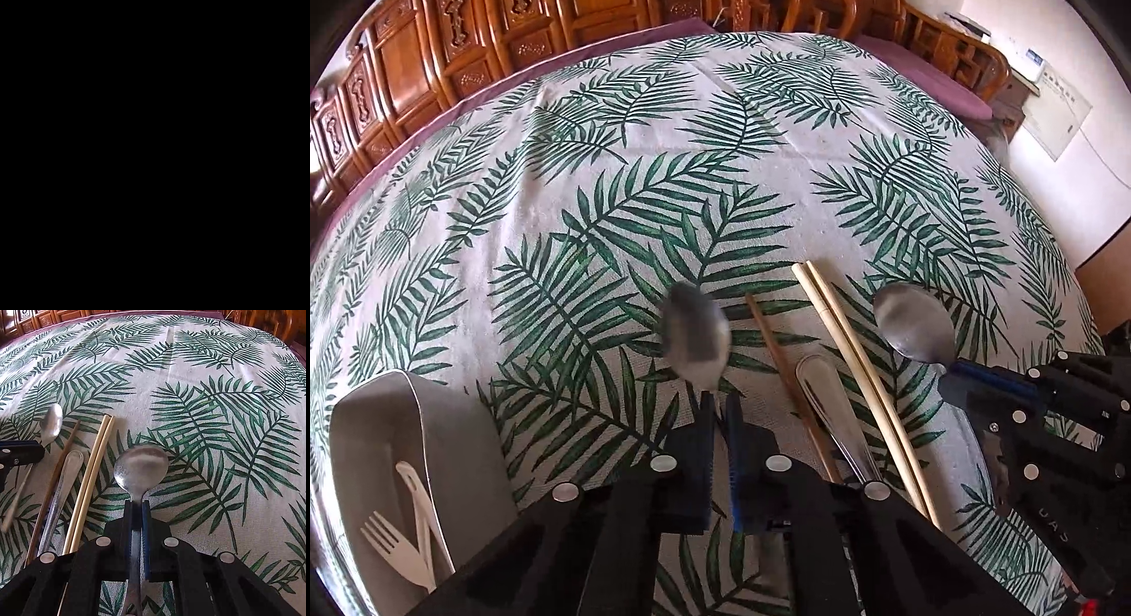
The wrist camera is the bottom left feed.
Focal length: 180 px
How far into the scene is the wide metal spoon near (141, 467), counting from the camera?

~0.137 meters.

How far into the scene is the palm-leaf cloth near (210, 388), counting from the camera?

~0.193 meters.

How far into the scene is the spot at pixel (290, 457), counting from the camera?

~0.145 meters.

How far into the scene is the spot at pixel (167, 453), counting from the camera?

~0.152 meters.

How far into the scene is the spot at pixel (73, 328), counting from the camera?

~0.372 meters.

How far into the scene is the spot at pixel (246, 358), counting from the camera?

~0.239 meters.

